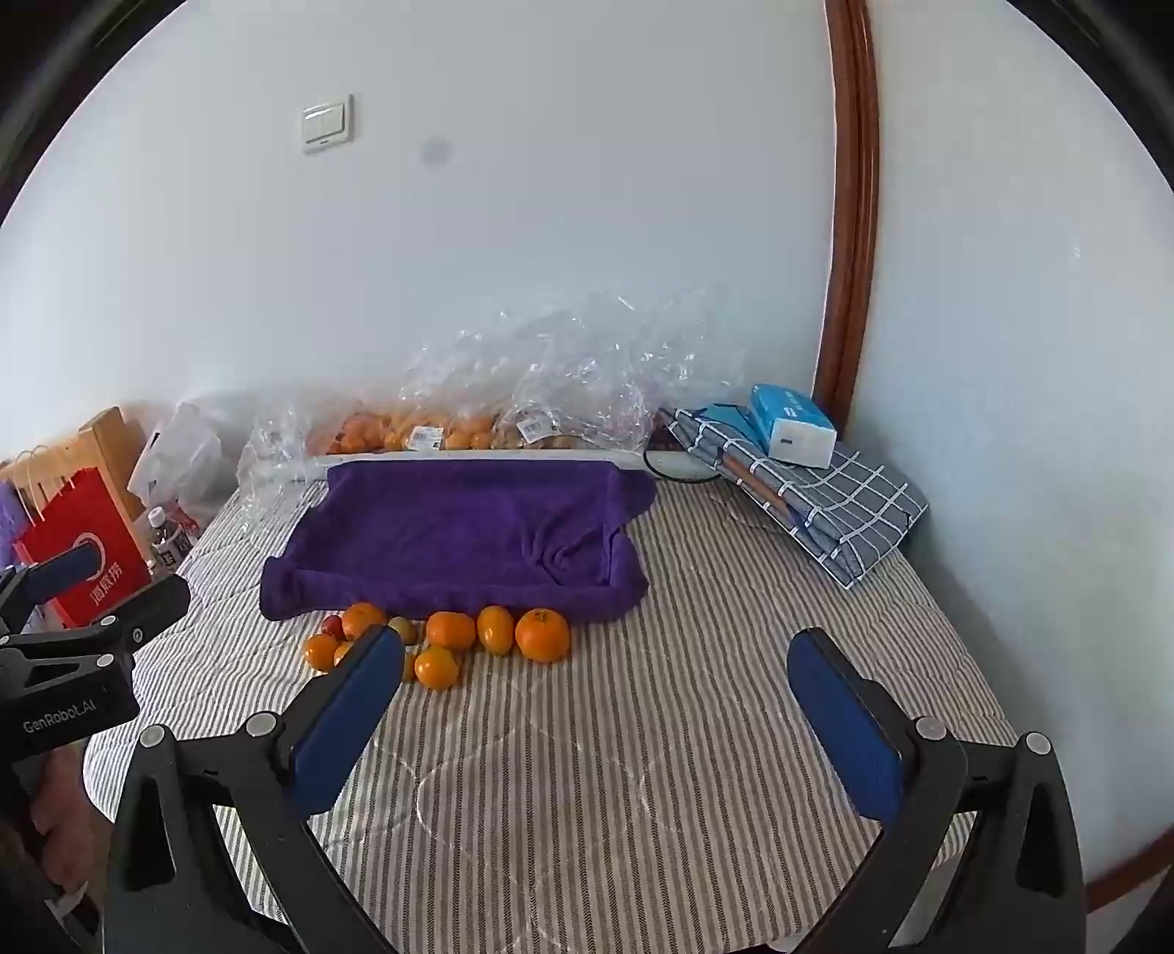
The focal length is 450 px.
Measured across, the small orange at column 544, row 634 comes to 4 cm.
In this photo, of the striped quilted bedcover and the small orange at column 544, row 634, the one closer to the camera is the striped quilted bedcover.
From where the picture was taken, the yellow fruit at column 438, row 671 is about 31 cm away.
